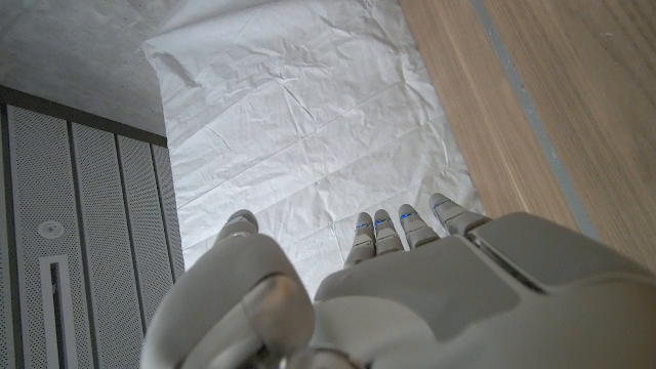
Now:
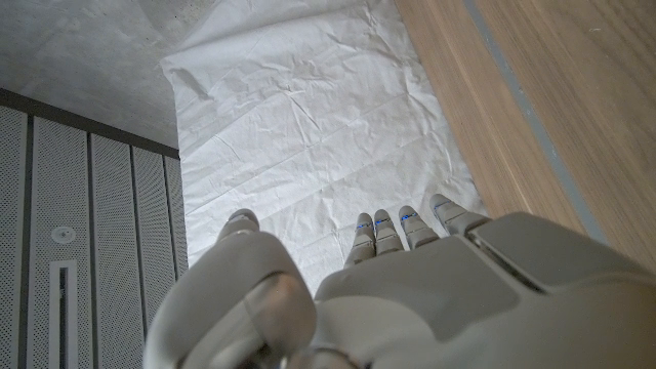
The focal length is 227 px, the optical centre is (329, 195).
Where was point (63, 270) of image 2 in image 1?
[53, 265]
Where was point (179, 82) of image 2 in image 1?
[164, 68]
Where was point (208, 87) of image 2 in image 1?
[195, 73]
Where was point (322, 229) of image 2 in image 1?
[318, 221]
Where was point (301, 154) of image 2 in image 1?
[296, 145]
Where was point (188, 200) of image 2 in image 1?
[179, 193]
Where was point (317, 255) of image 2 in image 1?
[314, 248]
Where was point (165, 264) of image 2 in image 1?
[159, 256]
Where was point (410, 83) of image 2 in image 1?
[407, 71]
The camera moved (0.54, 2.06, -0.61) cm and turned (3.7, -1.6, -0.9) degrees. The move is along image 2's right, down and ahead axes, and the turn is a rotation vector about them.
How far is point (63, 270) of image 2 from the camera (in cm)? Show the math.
Same point in image 1: (53, 265)
Lens distortion: small, but non-square pixels can throw off triangulation
Estimated depth: about 96.9 cm
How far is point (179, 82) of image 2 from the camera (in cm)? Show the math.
Same point in image 1: (164, 68)
Lens distortion: small, but non-square pixels can throw off triangulation
Estimated depth: about 88.5 cm
